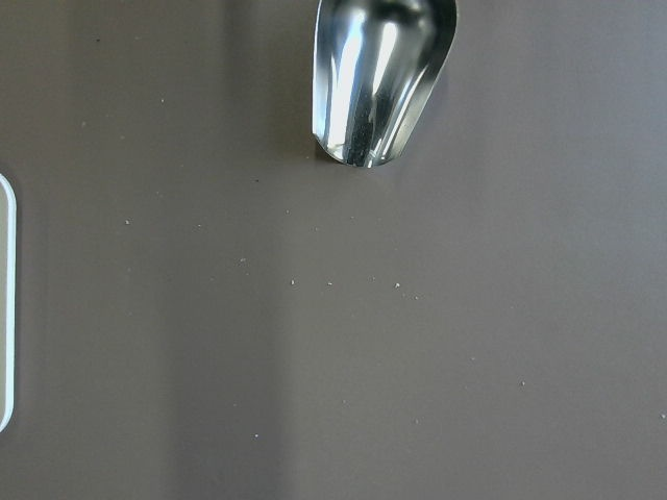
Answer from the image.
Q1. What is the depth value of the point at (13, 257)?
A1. 377 millimetres or so.

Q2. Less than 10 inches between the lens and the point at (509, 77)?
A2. No.

